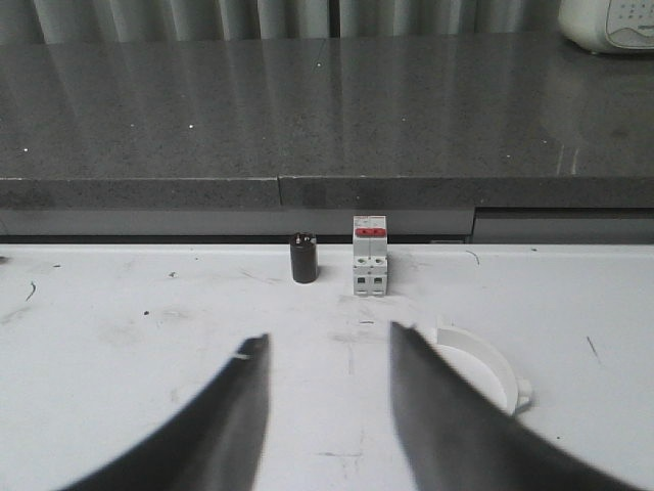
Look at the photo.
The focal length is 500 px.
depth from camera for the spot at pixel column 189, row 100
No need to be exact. 80 centimeters from the camera.
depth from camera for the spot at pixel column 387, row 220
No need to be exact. 61 centimeters from the camera.
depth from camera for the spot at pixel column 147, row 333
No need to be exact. 51 centimeters from the camera.
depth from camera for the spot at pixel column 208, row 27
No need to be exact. 117 centimeters from the camera.
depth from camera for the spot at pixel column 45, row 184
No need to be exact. 60 centimeters from the camera.
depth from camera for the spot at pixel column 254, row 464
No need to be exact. 10 centimeters from the camera.
